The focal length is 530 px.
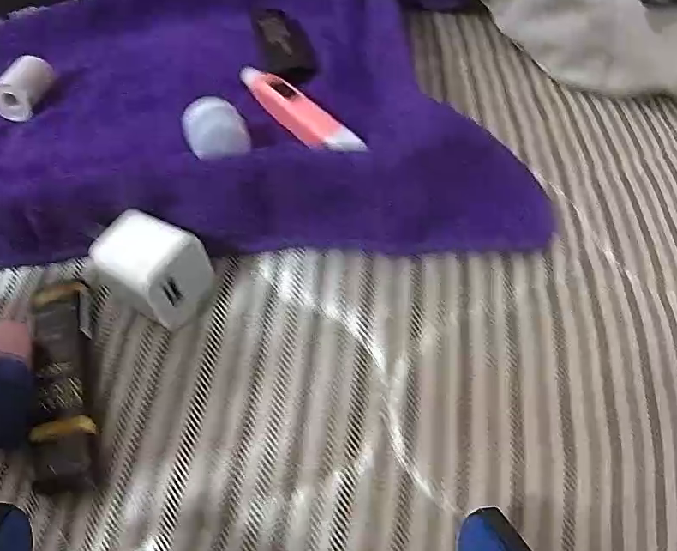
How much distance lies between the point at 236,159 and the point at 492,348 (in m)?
0.10

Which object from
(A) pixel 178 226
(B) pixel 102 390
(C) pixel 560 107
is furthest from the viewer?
(C) pixel 560 107

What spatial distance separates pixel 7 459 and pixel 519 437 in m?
0.16

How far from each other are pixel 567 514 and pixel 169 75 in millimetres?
271

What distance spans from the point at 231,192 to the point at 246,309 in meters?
0.04

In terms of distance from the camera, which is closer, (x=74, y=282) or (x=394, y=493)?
(x=394, y=493)

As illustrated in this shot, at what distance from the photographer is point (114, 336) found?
6.58 inches

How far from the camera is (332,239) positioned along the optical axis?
17.8 cm

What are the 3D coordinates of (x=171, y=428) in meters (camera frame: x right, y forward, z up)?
(-0.049, 0.146, -0.045)

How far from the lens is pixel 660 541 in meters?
0.12

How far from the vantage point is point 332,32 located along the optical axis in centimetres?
27.3

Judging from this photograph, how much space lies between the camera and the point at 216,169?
161 mm

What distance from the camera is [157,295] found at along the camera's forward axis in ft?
0.51

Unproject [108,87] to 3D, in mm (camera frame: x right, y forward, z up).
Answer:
(-123, 265, 110)

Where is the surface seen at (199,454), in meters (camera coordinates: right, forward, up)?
(-0.039, 0.140, -0.051)

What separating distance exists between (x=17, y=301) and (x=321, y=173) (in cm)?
12.8

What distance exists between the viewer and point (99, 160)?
0.730ft

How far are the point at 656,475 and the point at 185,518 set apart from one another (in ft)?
0.46

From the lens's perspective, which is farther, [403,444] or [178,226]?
[178,226]

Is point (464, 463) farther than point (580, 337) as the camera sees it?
No

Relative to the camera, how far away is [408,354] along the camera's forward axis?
6.20 inches

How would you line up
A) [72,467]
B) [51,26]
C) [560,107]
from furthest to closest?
[51,26]
[560,107]
[72,467]

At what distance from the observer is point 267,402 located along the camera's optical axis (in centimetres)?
15.0
